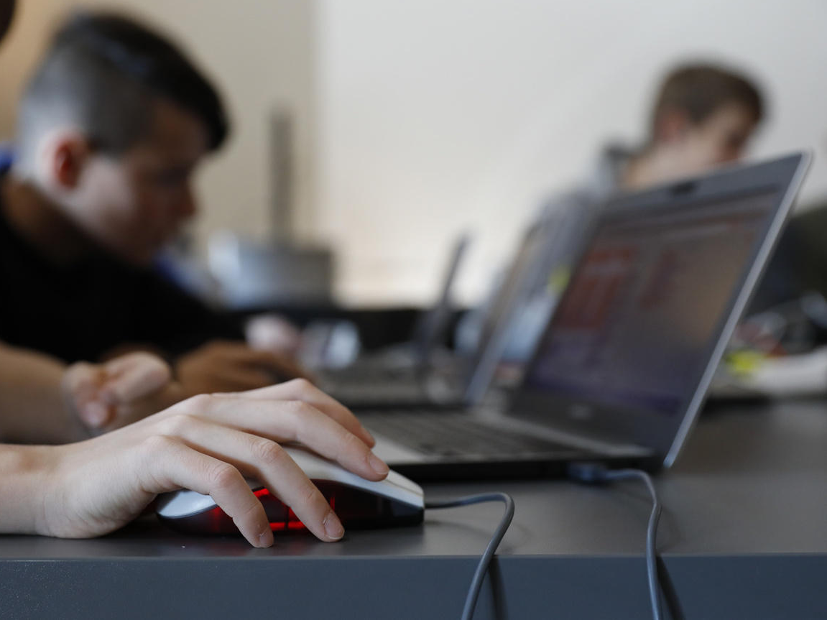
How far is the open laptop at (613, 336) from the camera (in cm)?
69.5
